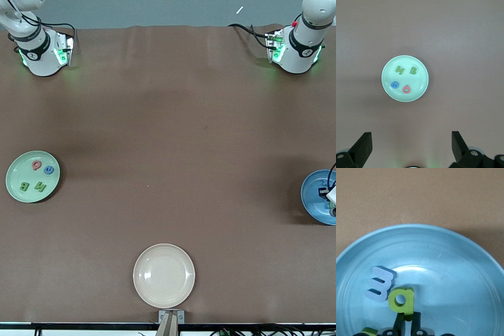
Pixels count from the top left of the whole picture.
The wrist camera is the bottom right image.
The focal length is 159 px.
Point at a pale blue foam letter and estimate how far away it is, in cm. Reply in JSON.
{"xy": [380, 283], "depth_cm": 16.6}
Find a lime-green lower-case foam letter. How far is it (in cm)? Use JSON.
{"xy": [401, 300], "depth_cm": 16.7}
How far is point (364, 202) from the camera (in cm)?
16.4
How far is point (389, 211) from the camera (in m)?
0.163
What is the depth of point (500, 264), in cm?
15.7
